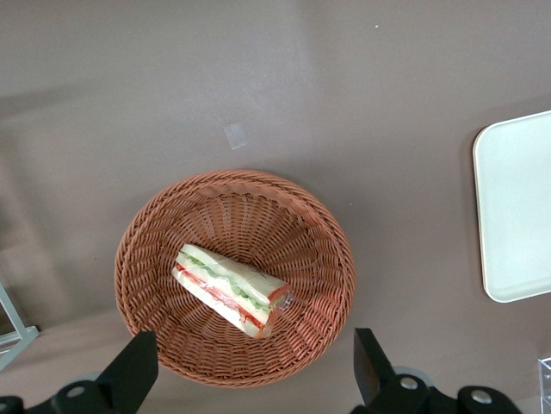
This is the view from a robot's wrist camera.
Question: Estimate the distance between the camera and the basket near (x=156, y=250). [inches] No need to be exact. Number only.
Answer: 17

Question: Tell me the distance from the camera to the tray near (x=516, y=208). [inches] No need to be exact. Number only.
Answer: 18

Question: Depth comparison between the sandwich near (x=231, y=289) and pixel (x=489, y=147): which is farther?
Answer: pixel (x=489, y=147)

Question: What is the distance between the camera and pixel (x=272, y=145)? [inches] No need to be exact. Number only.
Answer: 17

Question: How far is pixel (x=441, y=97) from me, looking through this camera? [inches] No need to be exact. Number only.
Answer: 17

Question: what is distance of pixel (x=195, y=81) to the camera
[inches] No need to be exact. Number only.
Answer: 16

